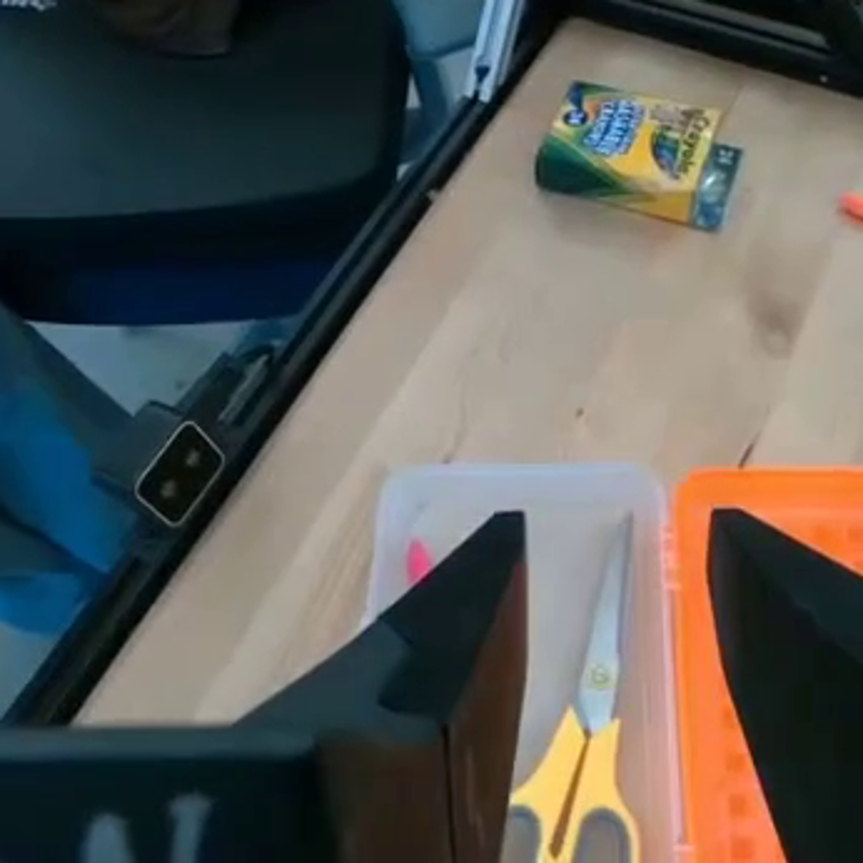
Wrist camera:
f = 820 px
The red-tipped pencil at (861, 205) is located 45.0 centimetres from the end effector's fingertips.
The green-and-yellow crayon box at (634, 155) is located 41.1 centimetres from the end effector's fingertips.
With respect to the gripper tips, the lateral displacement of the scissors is 0.2 centimetres to the left.
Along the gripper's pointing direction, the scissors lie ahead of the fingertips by 16.3 centimetres.
